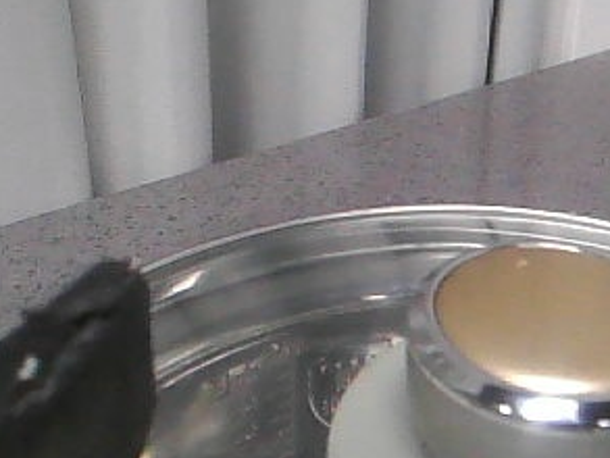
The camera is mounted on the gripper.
Operator: Estimate how far from the lens the point at (267, 304) is.
A: 45.3 cm B: 74.6 cm C: 16.7 cm D: 27.5 cm
Robot: D
Operator: How far away does the point at (205, 225) sit from the point where this was shot?
A: 25.7 cm B: 6.1 cm C: 52.7 cm D: 12.5 cm
Robot: C
Operator: Based on this photo, what's the distance between the point at (150, 194) and the point at (544, 128)?
A: 24.9 cm B: 14.6 cm
Robot: A
Operator: How far from the camera would you say the point at (544, 128) is?
A: 63.3 cm B: 95.0 cm C: 142.7 cm
Robot: A
Operator: I need to know which is nearer the camera, the point at (15, 282) or the point at (244, 321).
A: the point at (15, 282) B: the point at (244, 321)
Robot: B
Operator: What's the distance to the point at (540, 132) from the camera position?
A: 63.0 cm B: 103.9 cm
Robot: A
Operator: Estimate the distance that separates the point at (244, 321) and the point at (267, 304).
Robot: 0.7 cm.
Operator: Between the point at (15, 282) and the point at (540, 132), what's the distance?
A: 3.8 cm B: 32.2 cm C: 15.8 cm D: 7.8 cm
Robot: B
